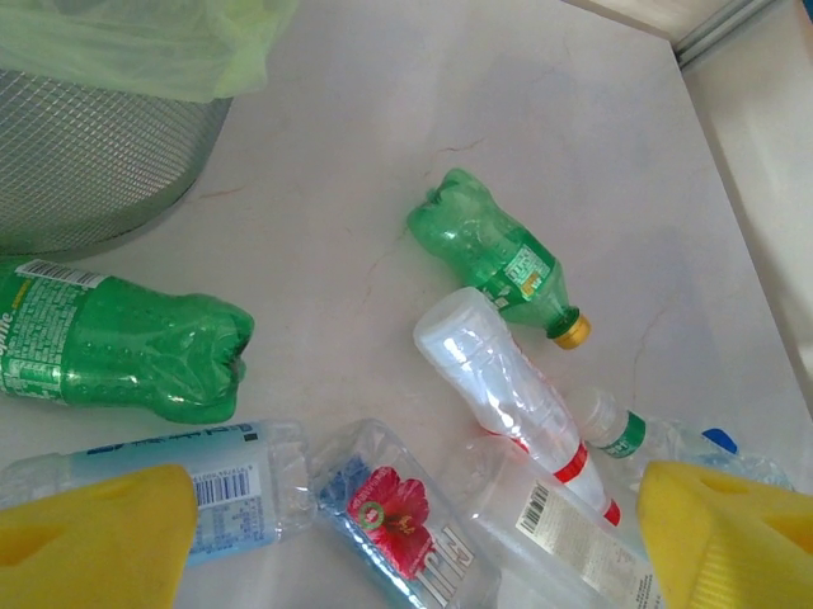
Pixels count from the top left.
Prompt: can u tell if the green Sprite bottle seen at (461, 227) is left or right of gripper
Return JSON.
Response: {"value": "right"}

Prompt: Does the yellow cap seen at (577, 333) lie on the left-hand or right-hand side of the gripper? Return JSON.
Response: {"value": "right"}

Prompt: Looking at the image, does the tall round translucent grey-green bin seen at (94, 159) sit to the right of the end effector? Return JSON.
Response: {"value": false}

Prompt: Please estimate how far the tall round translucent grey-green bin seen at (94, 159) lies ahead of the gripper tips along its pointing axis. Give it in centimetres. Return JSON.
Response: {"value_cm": 12.2}

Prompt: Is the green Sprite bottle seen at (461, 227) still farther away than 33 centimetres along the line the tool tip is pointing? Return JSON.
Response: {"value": false}

